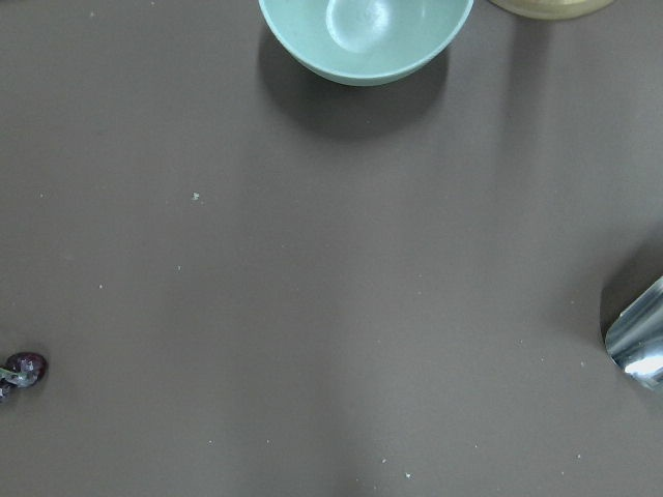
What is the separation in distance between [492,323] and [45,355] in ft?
1.05

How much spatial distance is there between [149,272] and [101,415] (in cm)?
10.8

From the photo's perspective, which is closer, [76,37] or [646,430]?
[646,430]

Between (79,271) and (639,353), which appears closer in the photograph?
(639,353)

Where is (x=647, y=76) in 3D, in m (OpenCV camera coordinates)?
(0.221, -0.120, 0.334)

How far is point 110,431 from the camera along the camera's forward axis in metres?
0.34

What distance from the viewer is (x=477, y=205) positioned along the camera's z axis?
33.6cm

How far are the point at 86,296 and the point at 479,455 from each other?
0.984 feet

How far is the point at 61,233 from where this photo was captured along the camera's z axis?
349mm

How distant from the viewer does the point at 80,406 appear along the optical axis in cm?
34.4

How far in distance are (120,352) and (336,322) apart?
0.513ft

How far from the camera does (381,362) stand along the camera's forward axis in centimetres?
33.6

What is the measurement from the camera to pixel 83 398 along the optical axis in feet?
1.13

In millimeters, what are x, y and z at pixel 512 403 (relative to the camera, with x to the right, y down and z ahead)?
(124, 108, 331)

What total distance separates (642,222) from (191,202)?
0.32 m

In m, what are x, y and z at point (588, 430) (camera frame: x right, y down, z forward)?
(0.176, 0.126, 0.328)

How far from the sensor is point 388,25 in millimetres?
334

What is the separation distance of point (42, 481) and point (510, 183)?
1.301 feet

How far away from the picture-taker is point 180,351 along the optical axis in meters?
0.34

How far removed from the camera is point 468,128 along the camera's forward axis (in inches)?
13.31
